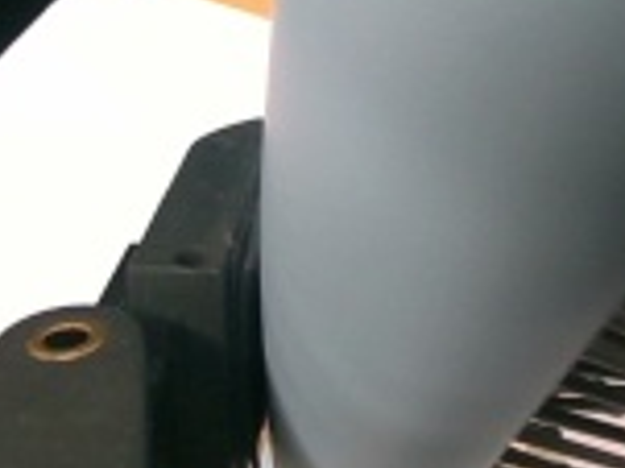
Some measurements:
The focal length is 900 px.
With point (209, 399) set to zero depth, point (209, 84) sits at 37 cm.
The picture puts point (68, 337) at a depth of 7 cm.
The range from the camera to point (60, 432) is 6 cm.
Point (60, 432) and point (209, 84) are 39 cm apart.
